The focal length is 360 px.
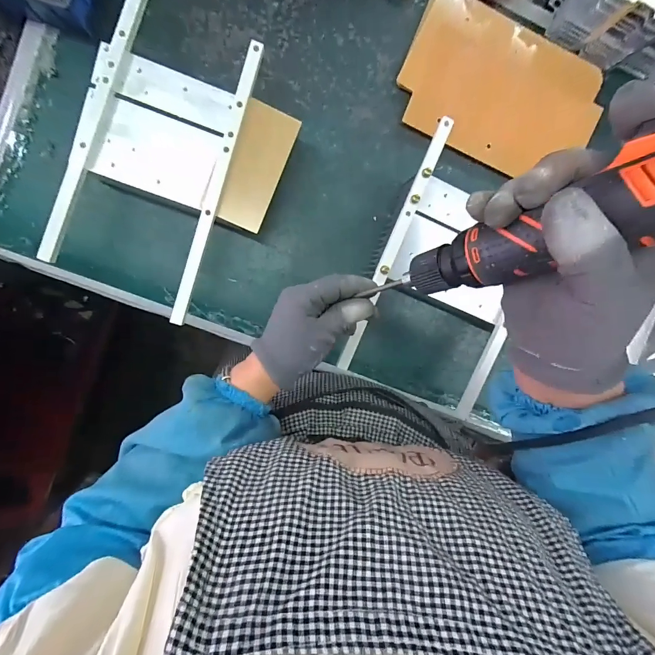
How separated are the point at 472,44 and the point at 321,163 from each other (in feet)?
0.73

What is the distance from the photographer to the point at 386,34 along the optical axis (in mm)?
422

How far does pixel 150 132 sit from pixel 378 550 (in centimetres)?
41.3

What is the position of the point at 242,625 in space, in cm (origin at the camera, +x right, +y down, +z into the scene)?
(-3.5, 12.4, 14.8)

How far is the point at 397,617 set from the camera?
0.515ft

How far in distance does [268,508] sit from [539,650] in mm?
136

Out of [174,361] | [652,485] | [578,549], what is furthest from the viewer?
[174,361]

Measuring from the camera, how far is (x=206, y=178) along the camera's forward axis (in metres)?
0.36

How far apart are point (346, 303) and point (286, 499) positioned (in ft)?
0.59

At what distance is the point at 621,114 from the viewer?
6.75 inches

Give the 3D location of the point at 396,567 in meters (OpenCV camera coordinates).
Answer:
(0.034, 0.117, 0.174)

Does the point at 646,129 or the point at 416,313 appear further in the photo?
the point at 416,313

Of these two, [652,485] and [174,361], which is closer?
[652,485]

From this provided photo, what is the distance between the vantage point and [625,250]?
6.29 inches

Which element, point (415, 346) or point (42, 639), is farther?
point (415, 346)

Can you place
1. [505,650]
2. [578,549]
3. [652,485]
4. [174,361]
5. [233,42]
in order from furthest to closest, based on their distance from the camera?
1. [174,361]
2. [233,42]
3. [652,485]
4. [578,549]
5. [505,650]

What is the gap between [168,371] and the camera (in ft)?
3.86

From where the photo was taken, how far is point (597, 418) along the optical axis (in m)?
0.21

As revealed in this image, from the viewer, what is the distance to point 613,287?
16.6 centimetres

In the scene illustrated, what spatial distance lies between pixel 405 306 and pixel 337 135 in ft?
0.73

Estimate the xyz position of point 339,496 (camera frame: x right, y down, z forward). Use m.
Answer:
(0.007, 0.097, 0.205)

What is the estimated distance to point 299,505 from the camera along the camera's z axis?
195 mm

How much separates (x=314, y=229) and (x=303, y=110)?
138 mm
